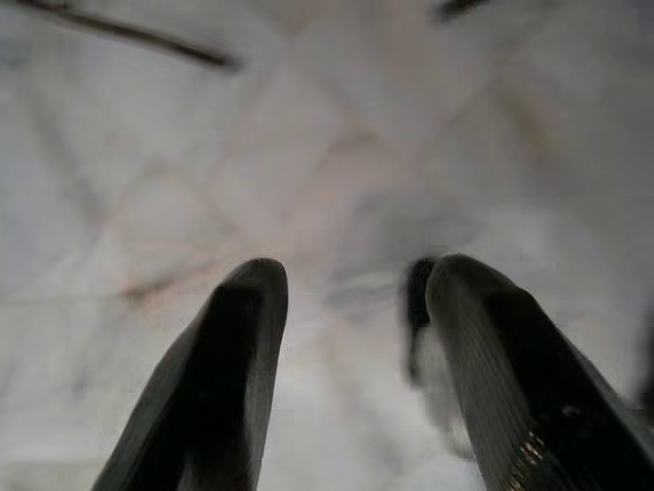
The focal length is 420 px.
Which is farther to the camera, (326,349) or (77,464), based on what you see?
(77,464)

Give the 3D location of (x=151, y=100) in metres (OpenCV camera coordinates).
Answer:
(-0.318, -0.258, 0.735)

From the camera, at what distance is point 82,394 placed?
79.2 cm

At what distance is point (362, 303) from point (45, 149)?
2.138ft

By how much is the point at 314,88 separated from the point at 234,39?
6.61 inches

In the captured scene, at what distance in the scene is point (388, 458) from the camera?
2.152 ft

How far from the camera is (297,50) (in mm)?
733

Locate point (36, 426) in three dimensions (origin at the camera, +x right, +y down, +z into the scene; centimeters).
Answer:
(-58.3, 35.6, 82.0)

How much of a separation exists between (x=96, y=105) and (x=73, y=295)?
353mm

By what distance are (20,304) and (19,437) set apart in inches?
10.69

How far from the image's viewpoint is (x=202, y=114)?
72.6 cm

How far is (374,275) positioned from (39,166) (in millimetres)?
658

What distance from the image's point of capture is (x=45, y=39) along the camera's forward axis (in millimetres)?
758

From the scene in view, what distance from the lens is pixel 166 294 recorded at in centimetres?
73.7

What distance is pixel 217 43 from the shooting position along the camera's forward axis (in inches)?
28.78

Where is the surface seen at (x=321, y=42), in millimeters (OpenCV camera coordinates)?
(-16, -362, 736)

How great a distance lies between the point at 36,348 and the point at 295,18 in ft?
2.608

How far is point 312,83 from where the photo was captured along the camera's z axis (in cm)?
72.8

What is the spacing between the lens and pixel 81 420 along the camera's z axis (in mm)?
798
